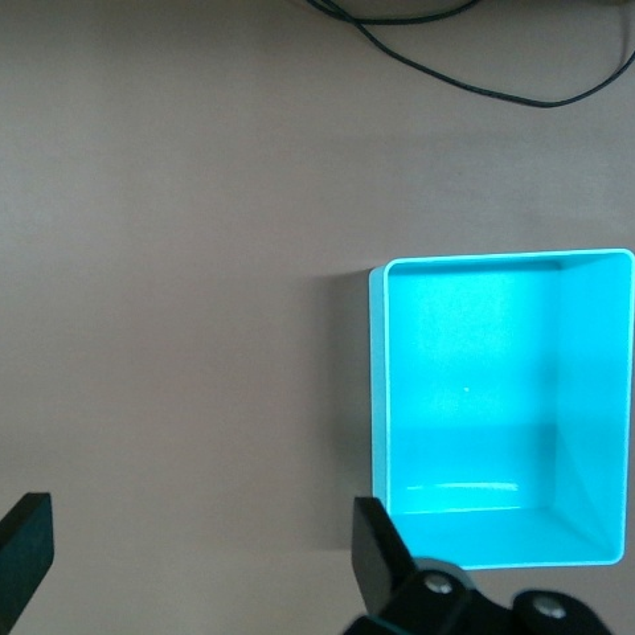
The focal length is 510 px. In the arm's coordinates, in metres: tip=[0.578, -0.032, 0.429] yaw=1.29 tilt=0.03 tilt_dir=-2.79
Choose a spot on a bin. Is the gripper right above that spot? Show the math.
Bin: pixel (377, 398)
Going straight down, the gripper lands at: (236, 337)
Gap right in the image ≈ 0.158 m
Gap up in the image ≈ -0.067 m
Image right, in the arm's axes = (cos(yaw), sin(yaw)) = (cos(1.29), sin(1.29)) = (0.277, 0.961)
Image up, in the arm's axes = (-sin(yaw), cos(yaw)) = (-0.961, 0.277)
Move = gap right * image right + gap up * image up = 0.158 * (0.277, 0.961) + (-0.067) * (-0.961, 0.277) = (0.108, 0.133) m
Goal = tip + move = (0.578, -0.032) + (0.108, 0.133) = (0.686, 0.101) m
Length of the move = sqrt(0.108^2 + 0.133^2) = 0.171 m
Lined up (within 0.02 m)? 0.171 >= 0.02, so no
